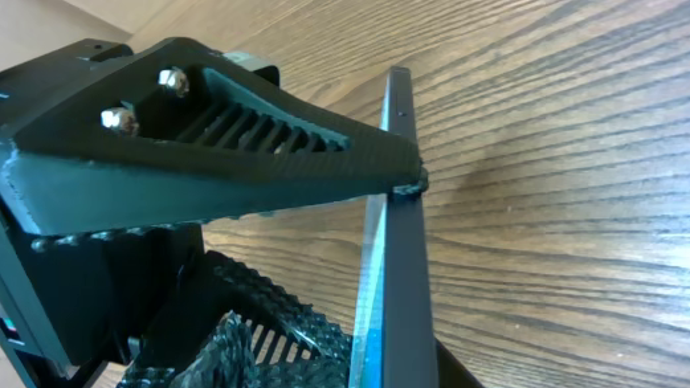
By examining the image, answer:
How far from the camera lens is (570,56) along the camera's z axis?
21.5 cm

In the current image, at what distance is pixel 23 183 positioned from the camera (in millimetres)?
75

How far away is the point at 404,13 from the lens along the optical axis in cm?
30.2

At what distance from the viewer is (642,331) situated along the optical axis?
17.2 centimetres

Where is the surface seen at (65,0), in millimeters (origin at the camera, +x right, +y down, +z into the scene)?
(-498, -345, 734)

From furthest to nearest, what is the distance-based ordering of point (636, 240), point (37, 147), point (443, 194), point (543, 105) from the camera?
point (443, 194)
point (543, 105)
point (636, 240)
point (37, 147)

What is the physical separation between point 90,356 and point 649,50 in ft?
0.799

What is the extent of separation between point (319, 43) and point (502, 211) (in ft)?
0.736

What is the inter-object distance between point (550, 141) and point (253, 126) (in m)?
0.164

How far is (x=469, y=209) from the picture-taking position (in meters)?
0.235

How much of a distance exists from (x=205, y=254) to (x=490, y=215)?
0.143 m

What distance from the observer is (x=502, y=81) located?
0.238 metres

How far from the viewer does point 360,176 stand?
0.086 m

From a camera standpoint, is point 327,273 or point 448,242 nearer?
point 448,242

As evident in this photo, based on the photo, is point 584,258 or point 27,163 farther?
point 584,258

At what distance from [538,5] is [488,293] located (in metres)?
0.156

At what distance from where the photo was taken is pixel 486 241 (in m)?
0.224

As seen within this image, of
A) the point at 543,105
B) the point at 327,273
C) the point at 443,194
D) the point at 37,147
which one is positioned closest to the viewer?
the point at 37,147

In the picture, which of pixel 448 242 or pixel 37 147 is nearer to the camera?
pixel 37 147

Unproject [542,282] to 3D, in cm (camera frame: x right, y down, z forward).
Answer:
(9.1, 4.1, 20.1)

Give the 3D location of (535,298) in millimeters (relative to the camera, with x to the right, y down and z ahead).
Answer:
(88, 48, 202)

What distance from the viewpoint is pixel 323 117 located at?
98 mm
